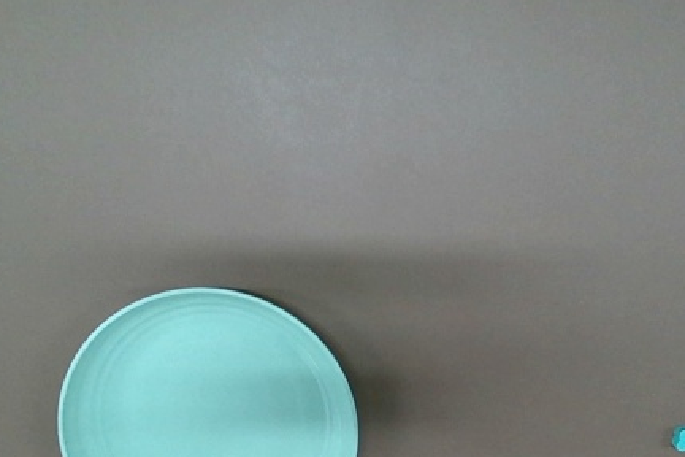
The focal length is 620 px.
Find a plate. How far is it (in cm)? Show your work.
Position in the image: (210, 433)
Endpoints: (59, 427), (357, 427)
Span in the image = 357 - 59 = 298 px
Physical span: about 19.7 cm
Depth = focal length * physical span / span in the image = 620 * 19.7 / 298 = 41.0 cm
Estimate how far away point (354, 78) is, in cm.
38.3
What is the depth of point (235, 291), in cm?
41.0
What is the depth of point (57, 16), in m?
0.376
